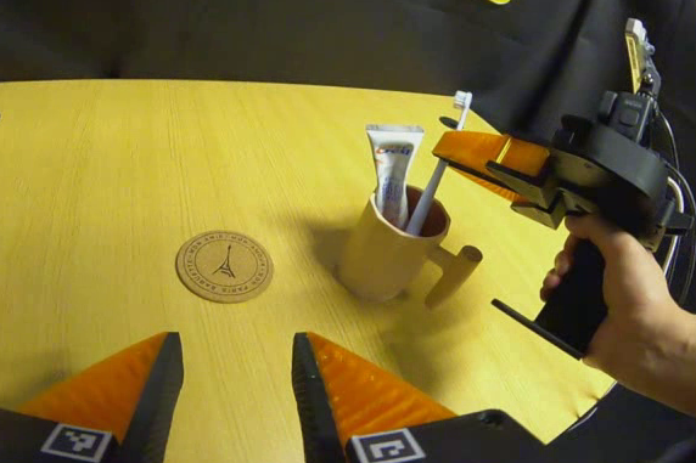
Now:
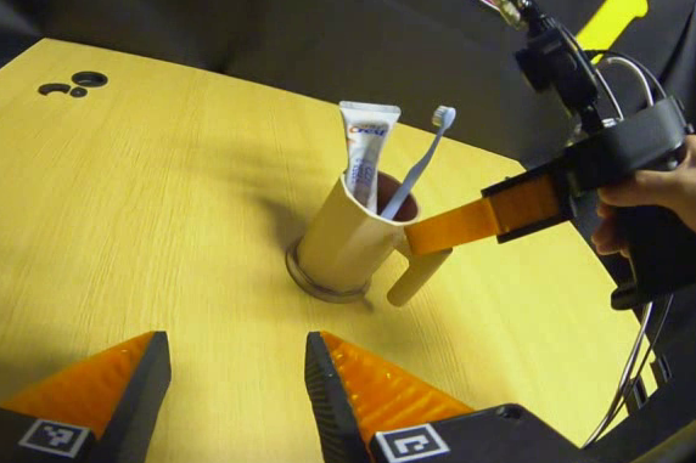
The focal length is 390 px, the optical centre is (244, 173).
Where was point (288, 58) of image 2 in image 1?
[174, 49]
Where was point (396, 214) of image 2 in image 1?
moved
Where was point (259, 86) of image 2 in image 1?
[154, 83]
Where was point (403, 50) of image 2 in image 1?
[290, 14]
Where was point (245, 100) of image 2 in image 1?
[138, 102]
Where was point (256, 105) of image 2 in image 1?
[149, 104]
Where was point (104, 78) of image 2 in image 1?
out of view
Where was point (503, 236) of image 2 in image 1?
moved
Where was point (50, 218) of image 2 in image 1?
out of view
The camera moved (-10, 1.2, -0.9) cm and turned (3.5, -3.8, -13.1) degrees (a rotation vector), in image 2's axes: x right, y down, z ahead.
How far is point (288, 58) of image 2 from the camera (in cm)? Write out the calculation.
Same point in image 1: (174, 49)
Lens distortion: too large to triangulate
Depth by eye ≈ 64.6 cm
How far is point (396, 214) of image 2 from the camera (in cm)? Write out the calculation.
Same point in image 1: it moved, so can't triangulate
Depth by eye ≈ 33.6 cm
